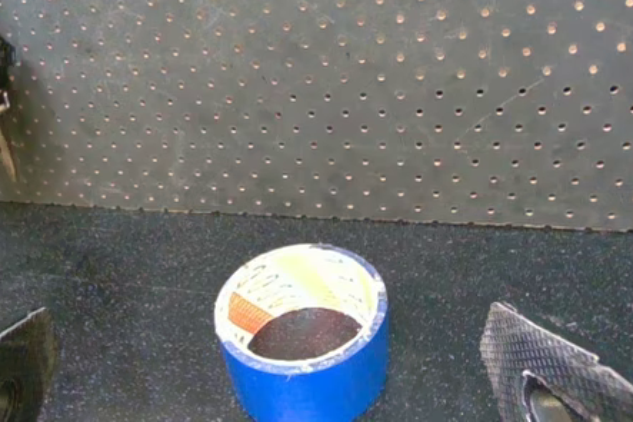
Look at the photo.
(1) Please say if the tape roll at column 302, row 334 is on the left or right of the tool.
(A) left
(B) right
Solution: (B)
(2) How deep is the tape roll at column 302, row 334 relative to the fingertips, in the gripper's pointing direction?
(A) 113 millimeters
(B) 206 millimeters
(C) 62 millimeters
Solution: (A)
